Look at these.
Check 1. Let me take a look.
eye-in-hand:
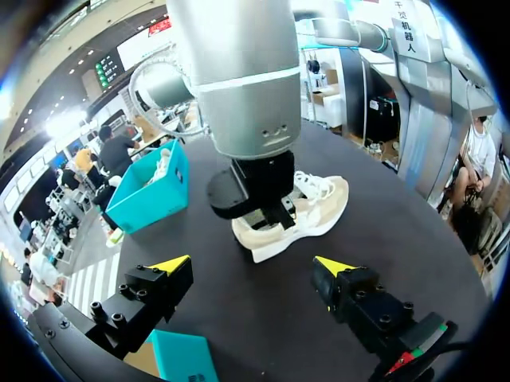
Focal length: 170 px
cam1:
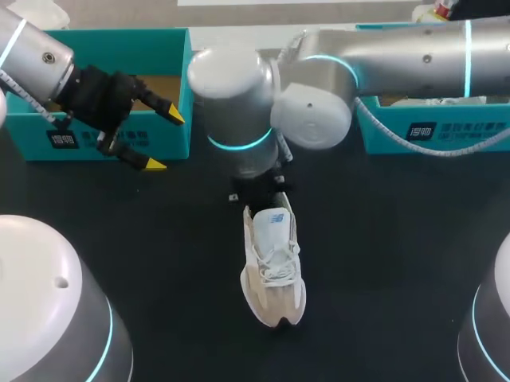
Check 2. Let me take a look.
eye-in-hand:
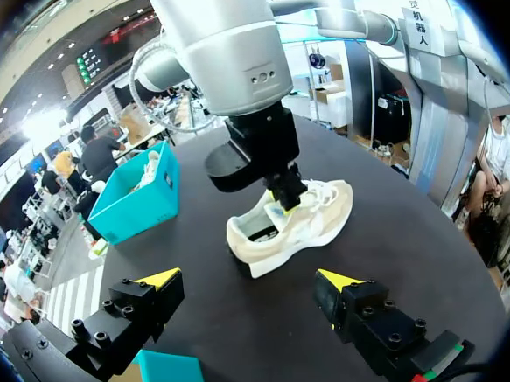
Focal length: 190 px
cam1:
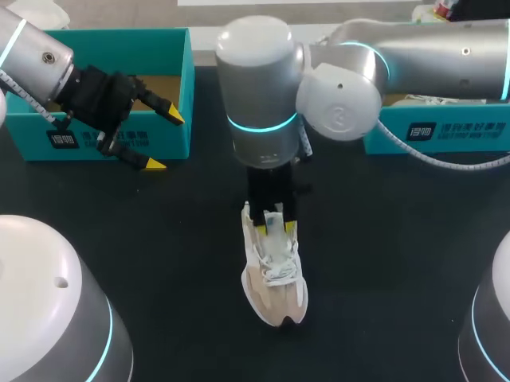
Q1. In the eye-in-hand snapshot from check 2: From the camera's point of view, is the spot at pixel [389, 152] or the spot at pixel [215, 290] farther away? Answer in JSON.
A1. {"value": "spot at pixel [389, 152]"}

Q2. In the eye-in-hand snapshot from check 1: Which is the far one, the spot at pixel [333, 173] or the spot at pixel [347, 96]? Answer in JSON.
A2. {"value": "spot at pixel [347, 96]"}

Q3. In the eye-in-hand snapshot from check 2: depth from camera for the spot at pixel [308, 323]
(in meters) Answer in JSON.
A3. {"value_m": 0.238}

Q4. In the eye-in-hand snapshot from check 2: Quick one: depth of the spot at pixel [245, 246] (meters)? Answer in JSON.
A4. {"value_m": 0.285}

